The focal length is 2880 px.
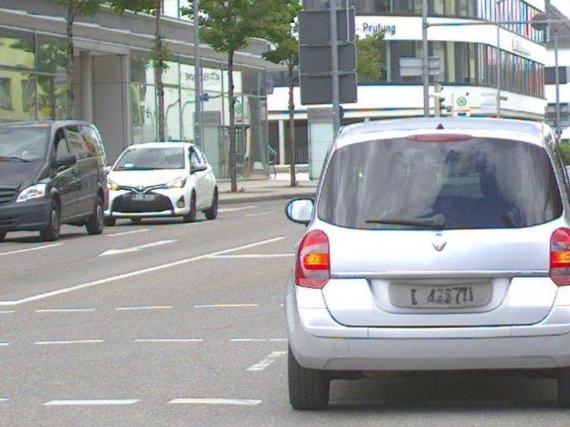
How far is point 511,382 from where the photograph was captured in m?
15.2

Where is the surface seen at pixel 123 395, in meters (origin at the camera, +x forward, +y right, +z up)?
(16.56, -0.92, -1.04)

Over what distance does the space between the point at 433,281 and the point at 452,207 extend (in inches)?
16.3

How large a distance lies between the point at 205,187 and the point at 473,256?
3832cm

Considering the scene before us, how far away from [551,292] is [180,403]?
2.49 metres

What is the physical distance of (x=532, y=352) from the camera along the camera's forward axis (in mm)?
14437

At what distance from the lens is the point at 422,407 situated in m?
15.6

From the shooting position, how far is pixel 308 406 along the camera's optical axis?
52.0 ft

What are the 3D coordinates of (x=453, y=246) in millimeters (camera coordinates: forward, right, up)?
(14555, 853, -165)

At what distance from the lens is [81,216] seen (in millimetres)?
44209

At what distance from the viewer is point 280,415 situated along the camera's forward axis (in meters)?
15.3

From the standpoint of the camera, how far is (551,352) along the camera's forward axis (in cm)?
1445

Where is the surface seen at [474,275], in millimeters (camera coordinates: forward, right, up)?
(14507, 959, -312)

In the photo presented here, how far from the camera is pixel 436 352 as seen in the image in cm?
1447

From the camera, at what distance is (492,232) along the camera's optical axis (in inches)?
575

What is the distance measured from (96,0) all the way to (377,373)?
48066 mm
